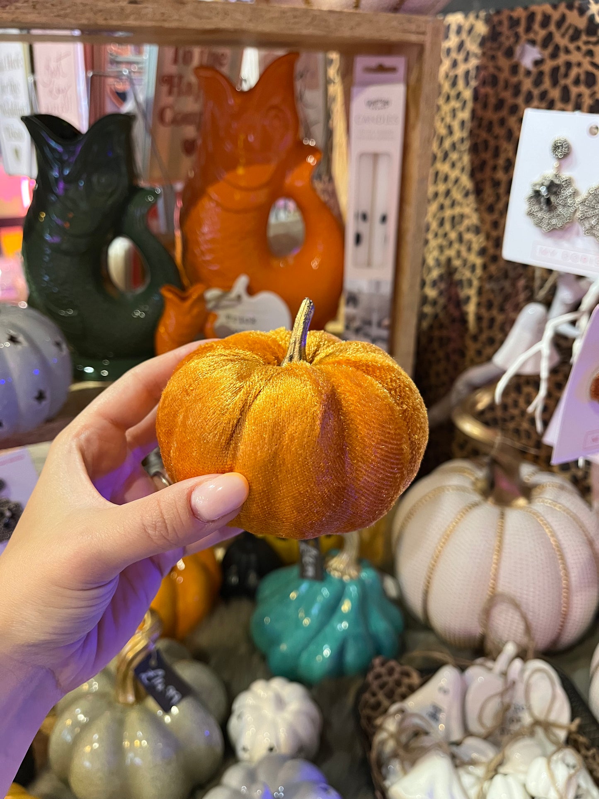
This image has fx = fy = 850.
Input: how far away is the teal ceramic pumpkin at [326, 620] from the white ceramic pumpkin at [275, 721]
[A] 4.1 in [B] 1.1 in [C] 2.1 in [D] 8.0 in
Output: A
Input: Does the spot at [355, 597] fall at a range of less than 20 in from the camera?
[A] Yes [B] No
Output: B
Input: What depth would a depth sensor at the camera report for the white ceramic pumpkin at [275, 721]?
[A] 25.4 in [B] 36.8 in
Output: A
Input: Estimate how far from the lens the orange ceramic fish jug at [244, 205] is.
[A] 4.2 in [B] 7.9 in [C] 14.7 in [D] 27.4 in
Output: D
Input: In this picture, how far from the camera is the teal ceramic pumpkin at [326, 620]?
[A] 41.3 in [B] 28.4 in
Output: B
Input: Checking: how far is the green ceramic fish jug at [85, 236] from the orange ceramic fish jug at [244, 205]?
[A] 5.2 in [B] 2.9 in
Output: A
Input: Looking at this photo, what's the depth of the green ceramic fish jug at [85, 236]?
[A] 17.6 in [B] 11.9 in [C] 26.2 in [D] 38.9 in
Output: C
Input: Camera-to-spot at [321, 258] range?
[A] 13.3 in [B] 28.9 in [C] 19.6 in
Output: B
